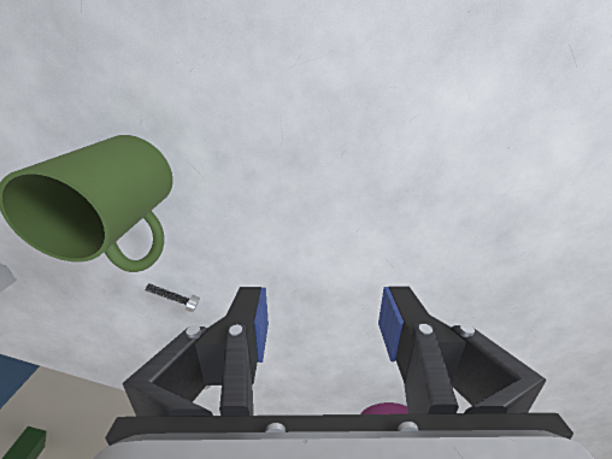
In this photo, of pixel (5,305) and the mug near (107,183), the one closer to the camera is the mug near (107,183).
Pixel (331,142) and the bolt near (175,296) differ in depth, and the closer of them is pixel (331,142).
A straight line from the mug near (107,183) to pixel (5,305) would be 0.33 m long.
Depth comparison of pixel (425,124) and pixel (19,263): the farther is pixel (19,263).
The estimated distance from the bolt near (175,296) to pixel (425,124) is 0.32 m.
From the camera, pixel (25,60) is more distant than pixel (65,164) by 0.04 m.
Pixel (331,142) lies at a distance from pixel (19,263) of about 0.38 m.
